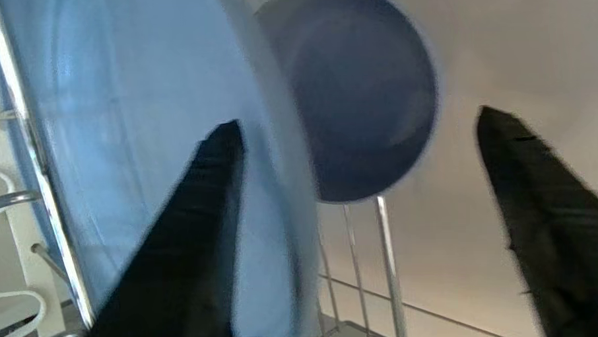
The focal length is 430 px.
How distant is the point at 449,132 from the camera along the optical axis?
0.332m

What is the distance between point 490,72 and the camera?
0.289 m

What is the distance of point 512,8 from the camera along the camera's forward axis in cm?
26.2

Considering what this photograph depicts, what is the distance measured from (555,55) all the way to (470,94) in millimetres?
66

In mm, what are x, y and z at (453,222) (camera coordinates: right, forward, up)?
(132, 360, -46)

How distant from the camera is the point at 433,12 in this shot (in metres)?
0.308

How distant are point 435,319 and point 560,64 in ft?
0.898

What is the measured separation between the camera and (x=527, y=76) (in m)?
0.269

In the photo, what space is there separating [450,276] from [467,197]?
0.283 feet

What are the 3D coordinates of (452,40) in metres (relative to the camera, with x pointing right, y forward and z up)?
(0.113, 0.304, 0.094)

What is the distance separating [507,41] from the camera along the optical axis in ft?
0.892

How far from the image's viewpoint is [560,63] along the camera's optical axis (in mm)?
251

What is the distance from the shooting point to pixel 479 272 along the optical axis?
35.6cm

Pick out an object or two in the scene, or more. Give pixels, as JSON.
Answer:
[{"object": "plate", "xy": [126, 104]}]
